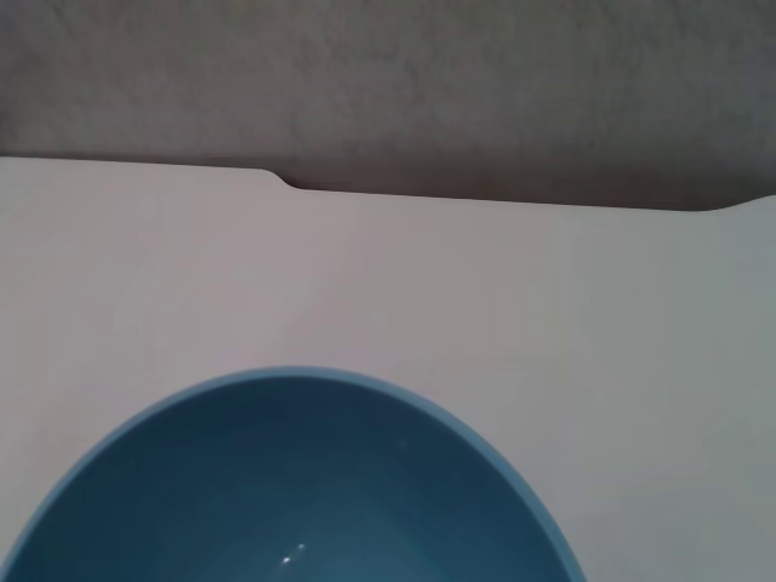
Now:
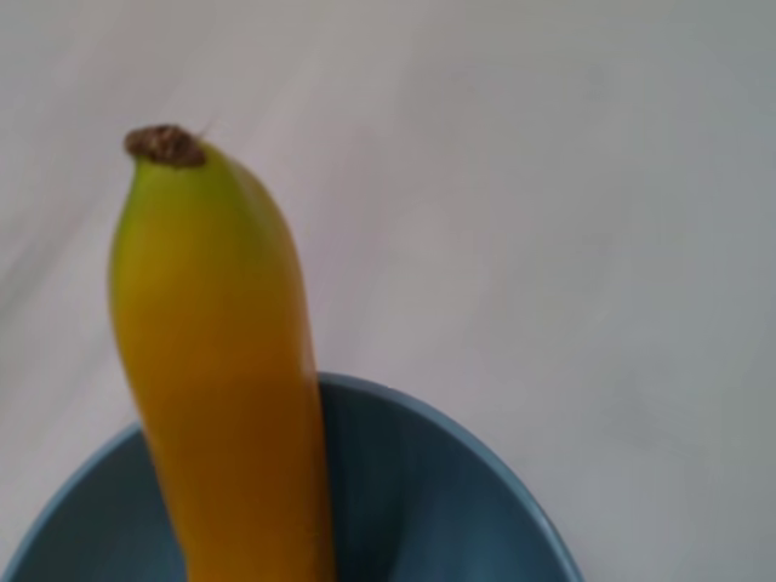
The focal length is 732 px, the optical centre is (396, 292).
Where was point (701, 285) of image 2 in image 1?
[527, 443]
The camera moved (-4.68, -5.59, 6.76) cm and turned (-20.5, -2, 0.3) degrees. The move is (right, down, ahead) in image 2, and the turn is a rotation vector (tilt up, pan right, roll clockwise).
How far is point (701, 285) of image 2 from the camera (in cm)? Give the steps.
Same point in image 1: (527, 443)
Lens distortion: small
Corrected for the turn = (527, 443) rotated by (20.5, 2, -0.3) degrees = (553, 177)
Parallax in x = 553 - 701 = -148 px
Pixels from centre = 553 - 396 = 157 px
Depth = (focal length * move right - pixels from centre * move ahead) / parallax = (732 * (-4.68) - 157 * 6.76) / (-148) = (-3425.76 - 1061.32) / (-148) = -4487.08 / (-148) = 30.3 cm
